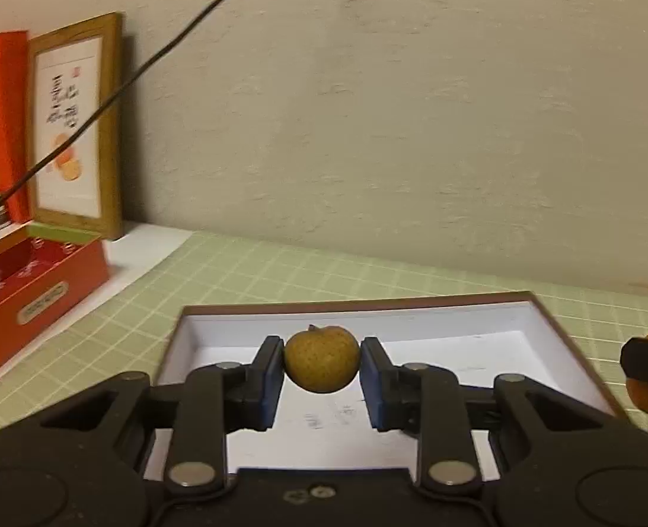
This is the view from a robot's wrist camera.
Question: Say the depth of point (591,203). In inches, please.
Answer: roughly 17.8 in

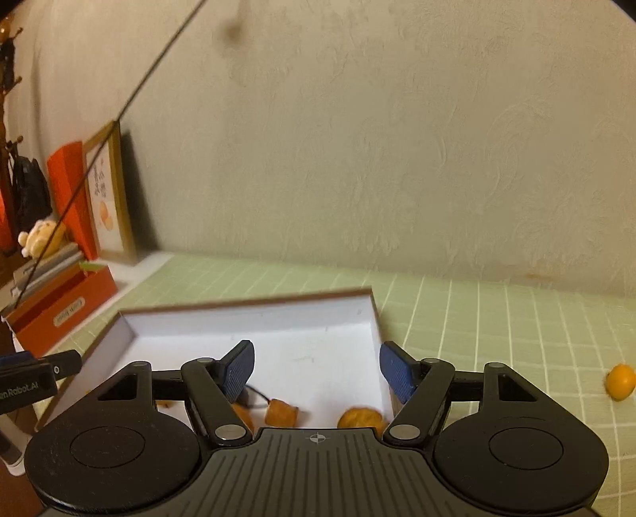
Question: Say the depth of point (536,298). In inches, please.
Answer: roughly 11.7 in

